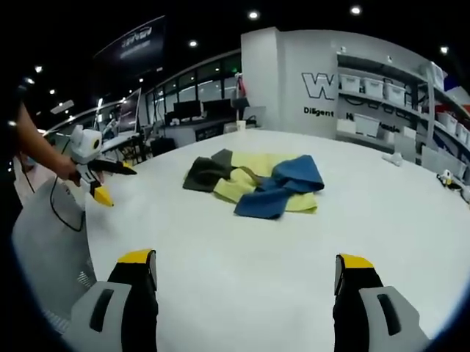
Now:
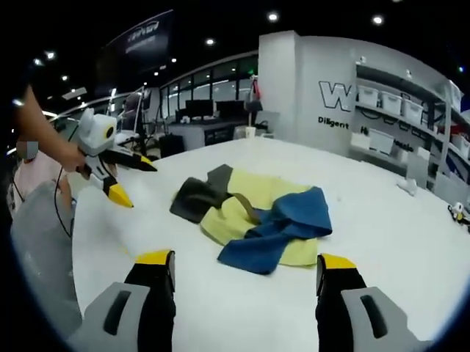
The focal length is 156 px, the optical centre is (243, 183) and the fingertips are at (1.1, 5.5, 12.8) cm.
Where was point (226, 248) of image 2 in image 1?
[240, 203]
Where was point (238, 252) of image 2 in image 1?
[250, 204]
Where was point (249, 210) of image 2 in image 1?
[253, 176]
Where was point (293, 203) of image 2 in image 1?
[288, 166]
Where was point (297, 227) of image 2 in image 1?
[294, 183]
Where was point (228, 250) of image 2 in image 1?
[241, 204]
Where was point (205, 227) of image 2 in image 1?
[219, 192]
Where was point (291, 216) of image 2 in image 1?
[288, 175]
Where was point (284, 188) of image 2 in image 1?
[279, 158]
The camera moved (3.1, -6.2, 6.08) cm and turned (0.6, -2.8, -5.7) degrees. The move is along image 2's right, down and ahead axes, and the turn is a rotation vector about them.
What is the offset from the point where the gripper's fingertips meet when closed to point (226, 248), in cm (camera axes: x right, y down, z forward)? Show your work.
In image 1: (240, 203)
Lens distortion: too large to triangulate
Estimated depth ≈ 22.2 cm
Right of the camera ≈ -2.6 cm
Down from the camera ≈ 10.0 cm
From the fingertips = (right, down, depth) − fingertips = (-2.6, 10.0, 22.2) − (1.1, 5.5, 12.8) = (-3.7, 4.5, 9.4) cm
Between the fingers? no
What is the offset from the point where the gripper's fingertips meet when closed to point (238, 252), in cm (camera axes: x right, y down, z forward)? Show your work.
In image 1: (250, 204)
Lens distortion: too large to triangulate
Estimated depth ≈ 22.2 cm
Right of the camera ≈ -0.8 cm
Down from the camera ≈ 10.6 cm
From the fingertips = (right, down, depth) − fingertips = (-0.8, 10.6, 22.2) − (1.1, 5.5, 12.8) = (-1.9, 5.1, 9.4) cm
Between the fingers? no
